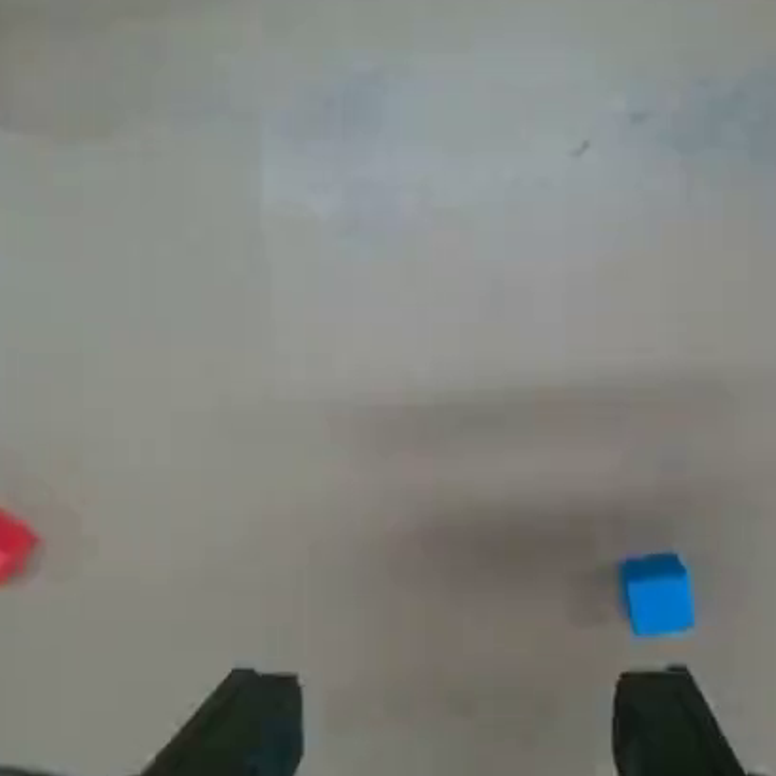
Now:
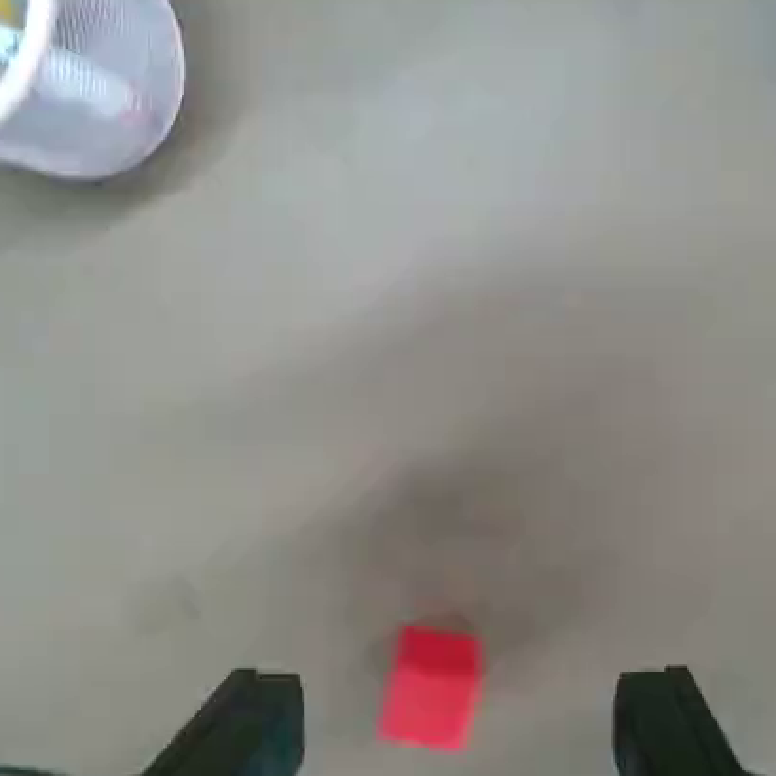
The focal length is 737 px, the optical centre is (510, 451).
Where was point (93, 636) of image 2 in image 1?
out of view
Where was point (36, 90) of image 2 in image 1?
out of view
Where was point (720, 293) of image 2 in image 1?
[275, 353]
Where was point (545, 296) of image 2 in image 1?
[154, 312]
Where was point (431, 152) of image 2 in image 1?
[100, 192]
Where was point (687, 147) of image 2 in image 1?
[273, 250]
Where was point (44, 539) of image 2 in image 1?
out of view
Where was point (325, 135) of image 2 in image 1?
[32, 155]
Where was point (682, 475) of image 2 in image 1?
[222, 469]
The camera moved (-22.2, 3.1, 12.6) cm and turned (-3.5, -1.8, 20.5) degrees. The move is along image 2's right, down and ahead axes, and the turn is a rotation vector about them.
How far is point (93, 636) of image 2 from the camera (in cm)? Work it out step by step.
Same point in image 1: out of view, so can't triangulate
Estimated depth ≈ 31.6 cm
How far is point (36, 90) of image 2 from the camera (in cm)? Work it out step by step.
Same point in image 1: out of view, so can't triangulate
Estimated depth ≈ 18.4 cm
